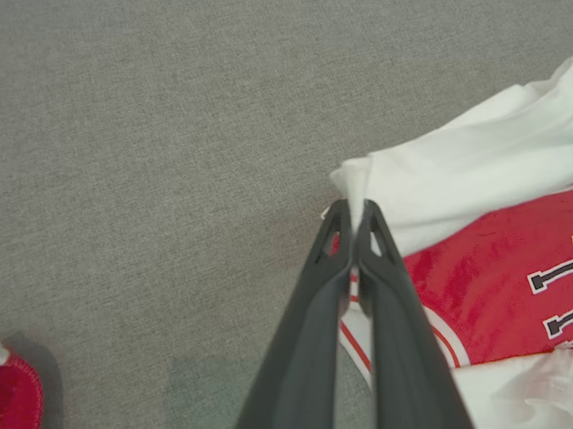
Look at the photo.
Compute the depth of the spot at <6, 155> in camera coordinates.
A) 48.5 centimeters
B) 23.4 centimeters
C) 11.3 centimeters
B
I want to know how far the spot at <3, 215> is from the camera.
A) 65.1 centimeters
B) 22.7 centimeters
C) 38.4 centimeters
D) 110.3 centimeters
B
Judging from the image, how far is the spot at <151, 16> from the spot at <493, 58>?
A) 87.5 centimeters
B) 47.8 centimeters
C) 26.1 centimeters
C
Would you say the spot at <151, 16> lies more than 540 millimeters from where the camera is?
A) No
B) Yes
A
